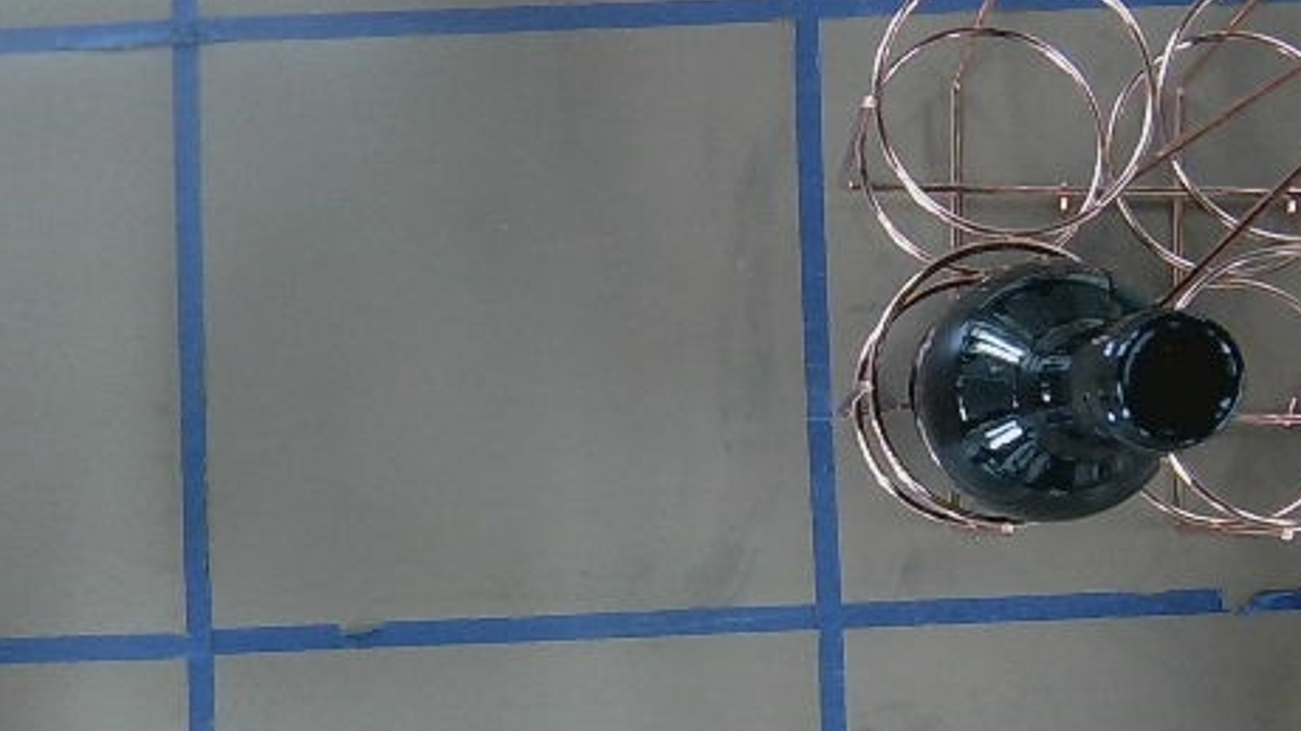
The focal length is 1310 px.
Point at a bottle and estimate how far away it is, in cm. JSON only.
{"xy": [1054, 385], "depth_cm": 31.4}
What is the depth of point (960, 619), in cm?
50.9
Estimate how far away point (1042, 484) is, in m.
0.340
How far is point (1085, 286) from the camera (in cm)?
34.5
